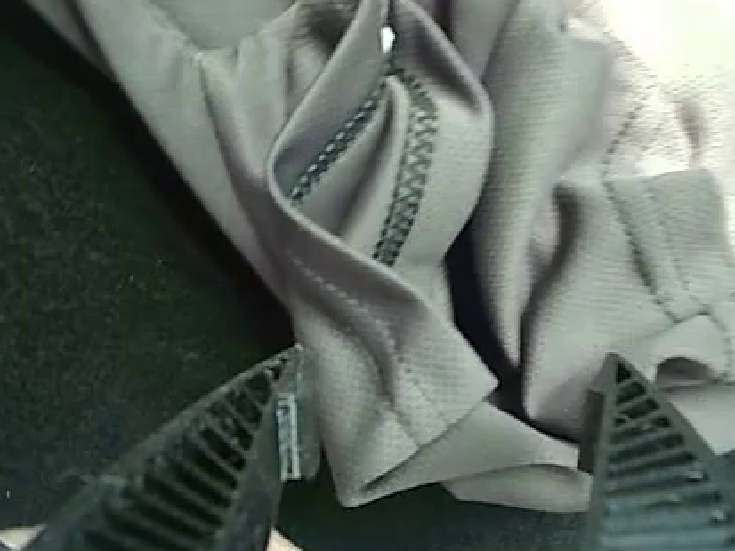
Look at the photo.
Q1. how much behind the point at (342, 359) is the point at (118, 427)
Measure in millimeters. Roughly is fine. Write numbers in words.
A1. Fifty-two millimetres.

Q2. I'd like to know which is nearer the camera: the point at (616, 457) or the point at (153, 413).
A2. The point at (616, 457).

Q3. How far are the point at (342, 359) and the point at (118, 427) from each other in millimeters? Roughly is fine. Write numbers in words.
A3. Eighty-three millimetres.

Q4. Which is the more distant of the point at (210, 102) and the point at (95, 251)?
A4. The point at (95, 251).

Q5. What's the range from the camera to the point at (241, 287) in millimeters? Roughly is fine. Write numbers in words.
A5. Two hundred five millimetres.

